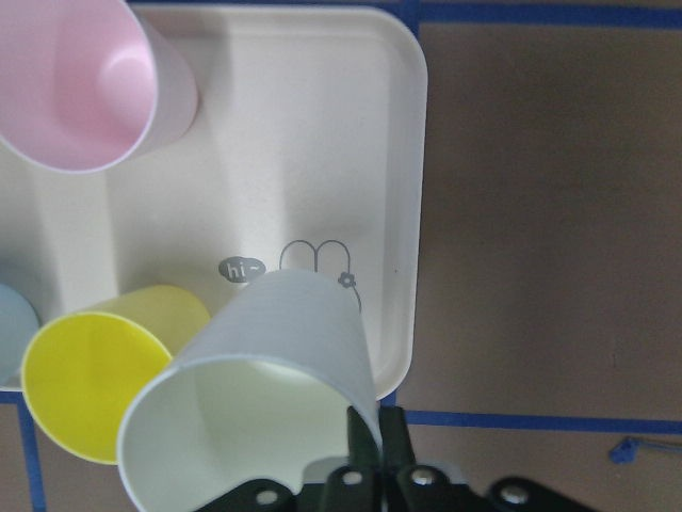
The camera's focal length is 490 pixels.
distance camera the point at (602,155)
Options: 46.4 cm | 78.0 cm | 27.6 cm | 16.4 cm
Answer: 27.6 cm
The point at (358,67): less than 58 cm from camera?
Options: No | Yes
Answer: Yes
How far back from the lens is the point at (485,212)?
Options: 13.6 cm | 28.6 cm | 3.1 cm | 6.5 cm
Answer: 28.6 cm
Depth comparison between the point at (428,233) and the point at (361,427): which is farther?
Options: the point at (428,233) | the point at (361,427)
Answer: the point at (428,233)
How far does the point at (425,41) lie from the point of view of this shot?
Options: 13.9 cm | 26.4 cm
Answer: 26.4 cm
